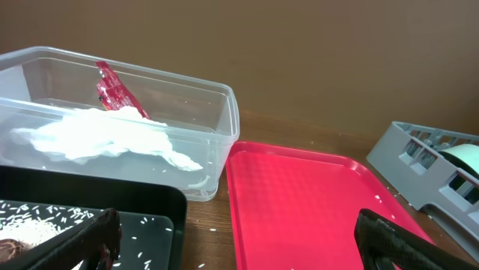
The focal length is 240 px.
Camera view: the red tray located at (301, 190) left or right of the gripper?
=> The red tray located at (301, 190)? right.
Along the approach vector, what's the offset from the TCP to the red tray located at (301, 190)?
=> Approx. 0.246 metres.
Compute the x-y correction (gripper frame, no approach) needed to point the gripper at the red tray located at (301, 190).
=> It's 0.101 metres to the right and 0.183 metres down in the gripper's frame.
